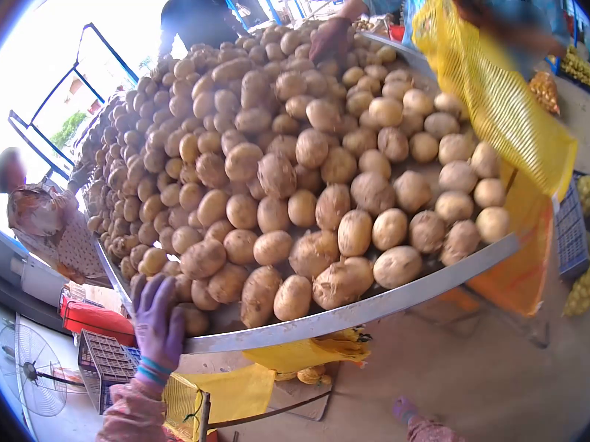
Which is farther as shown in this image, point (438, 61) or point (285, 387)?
point (285, 387)

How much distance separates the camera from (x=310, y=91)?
1.256 feet

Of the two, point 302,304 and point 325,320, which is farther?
point 302,304

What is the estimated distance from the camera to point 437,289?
20.8 cm

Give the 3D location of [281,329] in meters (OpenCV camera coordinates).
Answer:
(-0.017, 0.126, 0.245)

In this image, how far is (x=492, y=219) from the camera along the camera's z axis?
209 millimetres

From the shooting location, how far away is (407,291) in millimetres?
215

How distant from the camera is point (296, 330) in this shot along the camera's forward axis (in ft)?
0.784

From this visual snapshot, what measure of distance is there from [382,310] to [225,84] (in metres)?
0.510

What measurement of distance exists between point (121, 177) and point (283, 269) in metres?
0.482

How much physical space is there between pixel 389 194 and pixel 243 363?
3.575 ft

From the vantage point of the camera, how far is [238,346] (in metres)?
0.255

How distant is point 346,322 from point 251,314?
0.128m

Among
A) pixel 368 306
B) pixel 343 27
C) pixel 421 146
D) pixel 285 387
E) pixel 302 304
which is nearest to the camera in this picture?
pixel 368 306

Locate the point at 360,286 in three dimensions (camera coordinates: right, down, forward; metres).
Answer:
(0.079, 0.079, 0.259)

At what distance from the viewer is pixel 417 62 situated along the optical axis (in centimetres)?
39.8

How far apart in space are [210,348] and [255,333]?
81 millimetres

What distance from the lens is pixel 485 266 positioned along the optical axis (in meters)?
0.198

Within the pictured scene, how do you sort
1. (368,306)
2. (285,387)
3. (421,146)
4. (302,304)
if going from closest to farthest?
(368,306) → (302,304) → (421,146) → (285,387)

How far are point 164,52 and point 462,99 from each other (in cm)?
154.6

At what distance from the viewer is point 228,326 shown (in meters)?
0.330

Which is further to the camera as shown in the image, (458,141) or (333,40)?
(333,40)

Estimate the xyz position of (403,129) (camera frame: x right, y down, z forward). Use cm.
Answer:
(17.8, -15.3, 32.3)
